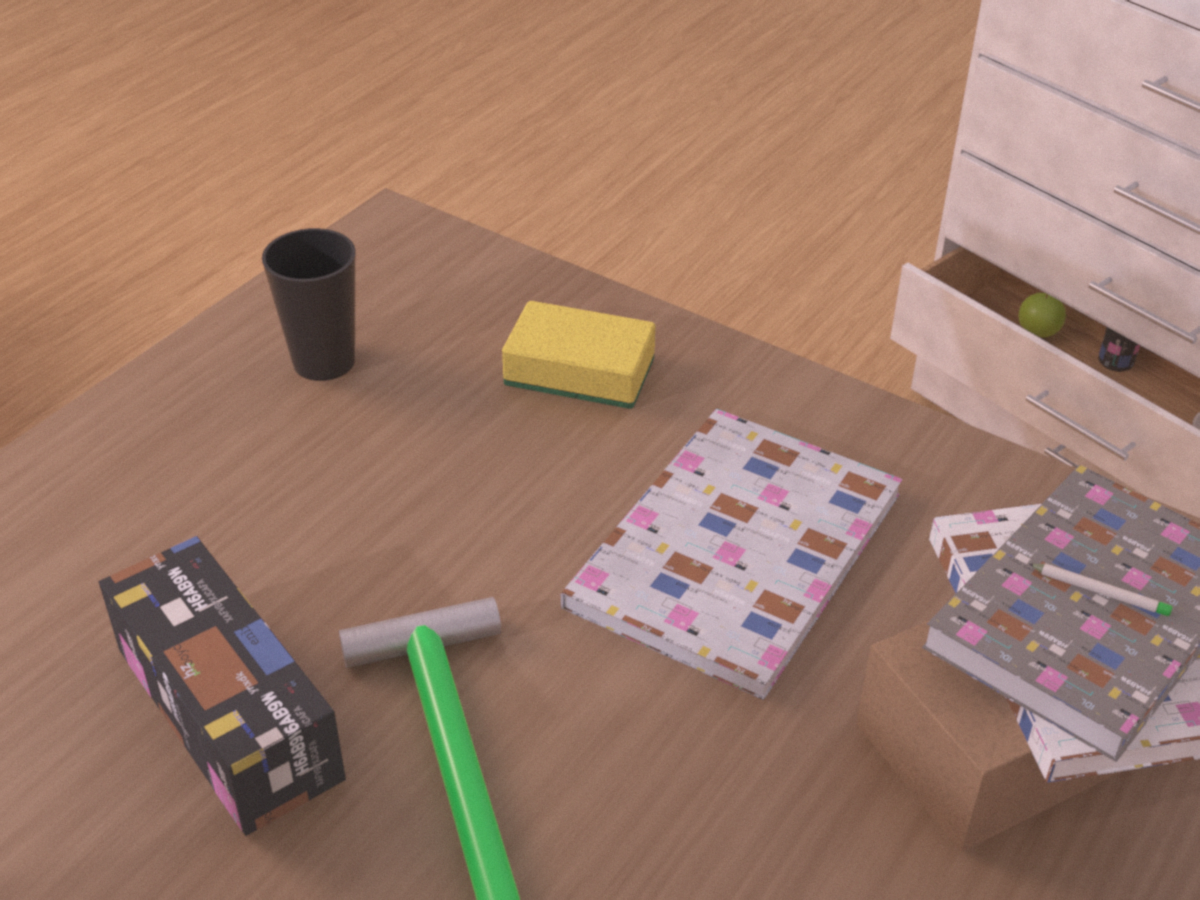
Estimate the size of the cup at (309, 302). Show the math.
Real span ≈ 12.6 cm
Edges: (309, 228), (309, 379)
Span in the image = 379 - 228 = 151 px
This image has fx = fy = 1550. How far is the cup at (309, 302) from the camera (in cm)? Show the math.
Depth = focal length × real span / span in the image = 1550 × 12.6 / 151 = 129.3 cm
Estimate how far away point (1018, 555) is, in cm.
99.4
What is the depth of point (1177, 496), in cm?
208.0
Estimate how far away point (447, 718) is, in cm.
101.8
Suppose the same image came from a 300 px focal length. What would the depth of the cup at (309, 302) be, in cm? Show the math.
Depth = focal length × real span / span in the image = 300 × 12.6 / 151 = 25.0 cm
